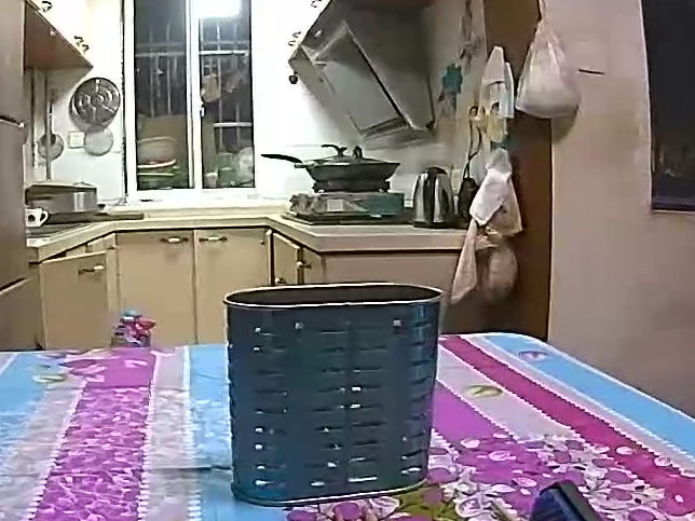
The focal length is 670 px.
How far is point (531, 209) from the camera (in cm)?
167.7
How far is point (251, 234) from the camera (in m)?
3.35
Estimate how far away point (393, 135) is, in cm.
281.7
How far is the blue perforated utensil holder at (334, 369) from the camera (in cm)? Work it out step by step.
Actual size ≈ 14.2 cm
Edge pixels: (228, 397), (433, 391)
Apparent size = sqrt((433 - 228)^2 + (397 - 391)^2) = 205 px
Distance from the camera = focal length * actual size / apparent size = 670 * 14.2 / 205 = 46.4 cm
